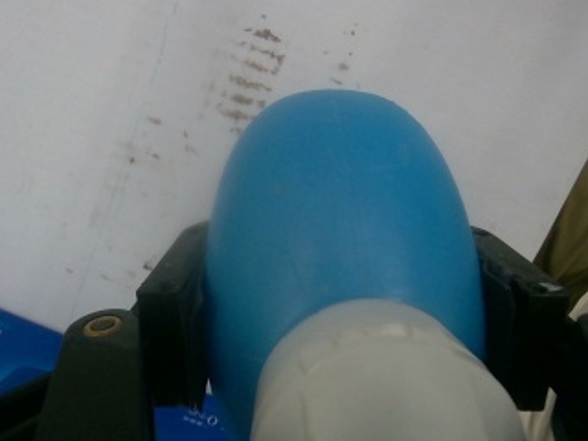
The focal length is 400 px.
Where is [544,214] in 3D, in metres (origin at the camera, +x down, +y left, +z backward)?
(-0.005, -0.179, -0.283)

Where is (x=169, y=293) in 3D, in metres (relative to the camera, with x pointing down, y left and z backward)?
(0.013, 0.022, -0.072)

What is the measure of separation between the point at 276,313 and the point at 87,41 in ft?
0.89

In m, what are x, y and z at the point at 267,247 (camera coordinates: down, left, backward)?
(0.005, 0.005, -0.075)

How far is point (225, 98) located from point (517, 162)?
20.7cm

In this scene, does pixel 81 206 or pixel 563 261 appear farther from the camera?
pixel 563 261

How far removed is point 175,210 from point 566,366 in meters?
0.25

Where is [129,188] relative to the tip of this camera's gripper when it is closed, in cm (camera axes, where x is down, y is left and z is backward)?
(-2.9, 12.5, -16.5)

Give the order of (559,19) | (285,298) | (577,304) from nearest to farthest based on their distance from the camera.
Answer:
(285,298) < (559,19) < (577,304)

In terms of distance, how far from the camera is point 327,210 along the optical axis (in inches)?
2.91

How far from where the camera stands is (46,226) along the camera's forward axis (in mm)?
282

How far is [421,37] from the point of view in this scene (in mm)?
263

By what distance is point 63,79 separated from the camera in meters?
0.27

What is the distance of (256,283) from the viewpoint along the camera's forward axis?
0.07m

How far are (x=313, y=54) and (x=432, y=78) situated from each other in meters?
0.08

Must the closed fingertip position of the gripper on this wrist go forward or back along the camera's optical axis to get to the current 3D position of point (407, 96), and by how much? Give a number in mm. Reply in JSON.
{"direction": "forward", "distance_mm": 157}

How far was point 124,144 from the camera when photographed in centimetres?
27.3

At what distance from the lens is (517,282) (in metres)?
0.07

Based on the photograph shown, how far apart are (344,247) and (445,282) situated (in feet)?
0.07

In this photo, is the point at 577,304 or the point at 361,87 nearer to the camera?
the point at 361,87

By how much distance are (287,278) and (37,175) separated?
274mm

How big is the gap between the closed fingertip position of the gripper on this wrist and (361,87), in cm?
18.6

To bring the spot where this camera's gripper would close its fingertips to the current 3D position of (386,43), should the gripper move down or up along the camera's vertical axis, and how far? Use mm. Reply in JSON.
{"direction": "up", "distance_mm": 125}

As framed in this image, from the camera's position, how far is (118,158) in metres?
0.27

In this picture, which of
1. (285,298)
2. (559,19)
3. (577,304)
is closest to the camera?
(285,298)

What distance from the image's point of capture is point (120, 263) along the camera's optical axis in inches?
11.25
